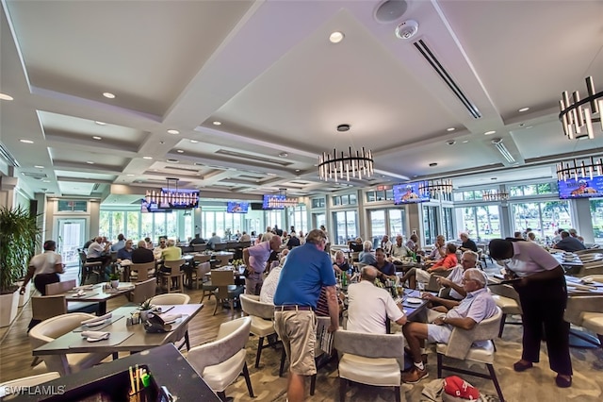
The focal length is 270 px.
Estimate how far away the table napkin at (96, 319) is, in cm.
269.7
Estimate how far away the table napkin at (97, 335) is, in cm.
231.6
